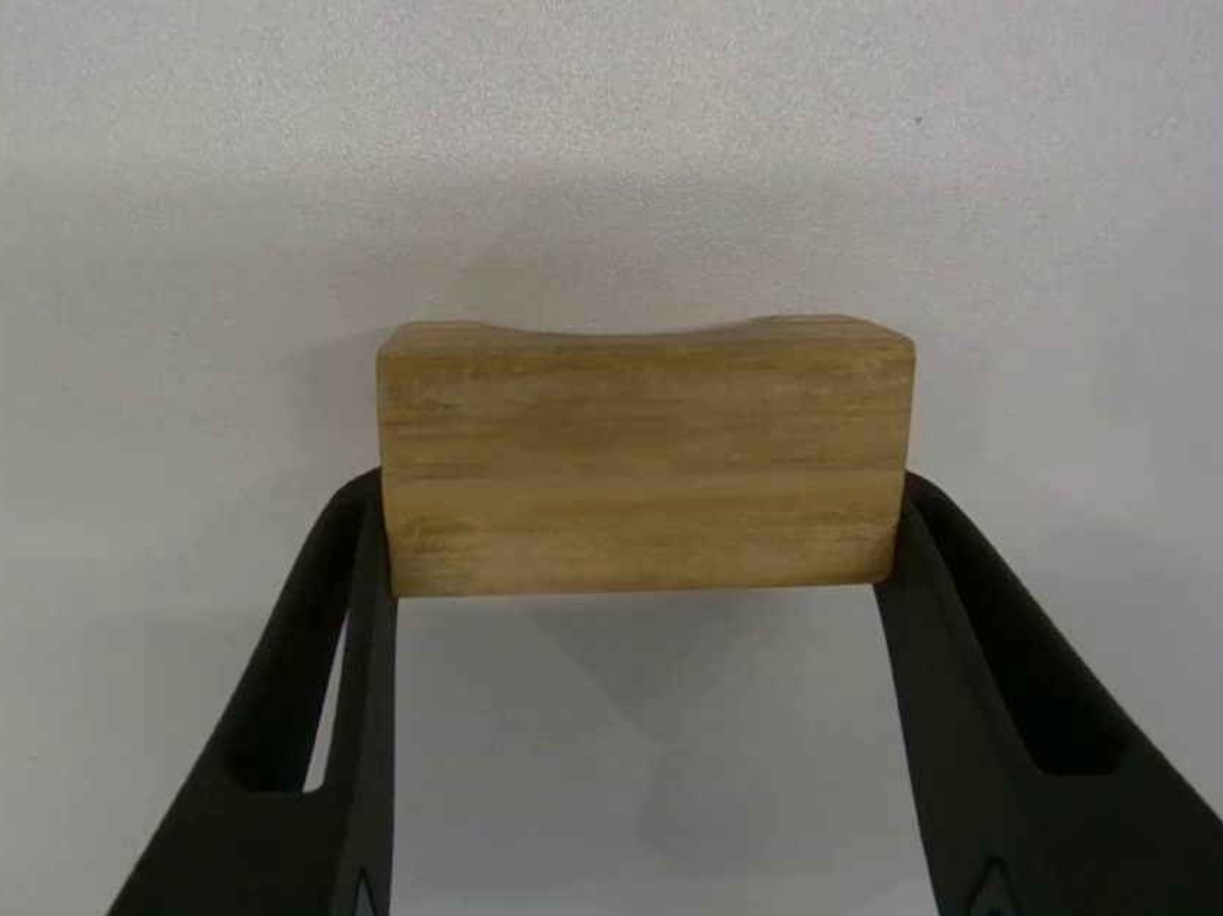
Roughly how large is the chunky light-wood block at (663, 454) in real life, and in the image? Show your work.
Physical size ≈ 6.2 cm
Endpoints: (381, 460), (905, 450)
Size in the image = √((905 - 381)² + (460 - 450)²) = 524 px
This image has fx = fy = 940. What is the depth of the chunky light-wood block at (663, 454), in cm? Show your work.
Distance = focal length · physical size / size in the image = 940 · 6.2 / 524 = 11.1 cm
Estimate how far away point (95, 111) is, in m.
0.112
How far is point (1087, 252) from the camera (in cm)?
12.6
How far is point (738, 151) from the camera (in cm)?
11.9
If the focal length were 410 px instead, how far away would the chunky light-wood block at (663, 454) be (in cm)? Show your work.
Distance = focal length · physical size / size in the image = 410 · 6.2 / 524 = 4.9 cm
